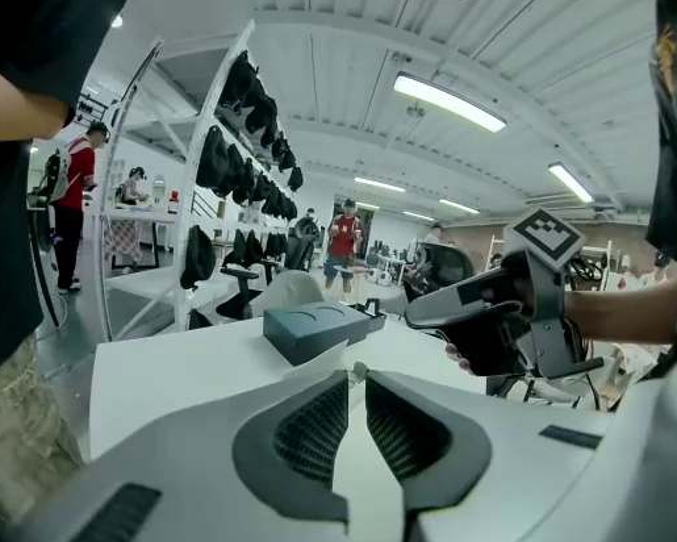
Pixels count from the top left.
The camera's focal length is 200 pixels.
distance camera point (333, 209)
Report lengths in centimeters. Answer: 468.3
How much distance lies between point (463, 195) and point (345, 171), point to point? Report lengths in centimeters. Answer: 299.1
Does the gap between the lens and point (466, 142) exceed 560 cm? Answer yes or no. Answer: no
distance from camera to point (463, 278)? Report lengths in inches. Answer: 27.4
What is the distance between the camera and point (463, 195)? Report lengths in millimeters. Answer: 4245
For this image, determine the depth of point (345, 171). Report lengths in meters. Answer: 4.466
